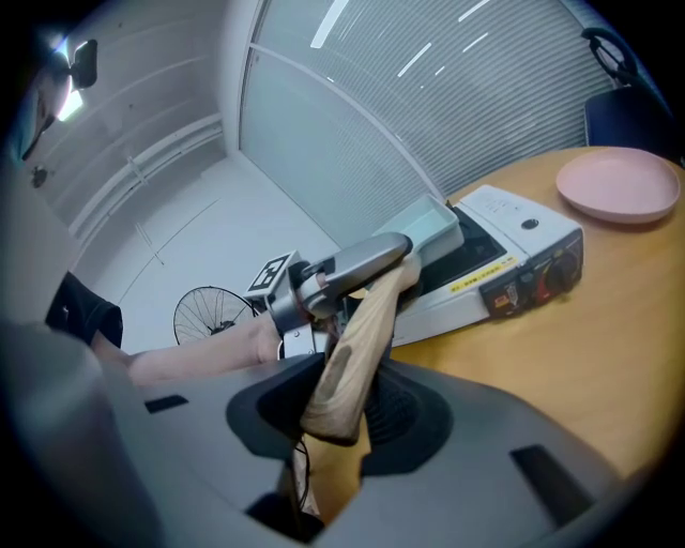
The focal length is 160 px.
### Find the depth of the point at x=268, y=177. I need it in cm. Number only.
145.1

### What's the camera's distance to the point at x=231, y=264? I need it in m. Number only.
1.317

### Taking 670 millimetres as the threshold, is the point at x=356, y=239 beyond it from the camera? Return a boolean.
true

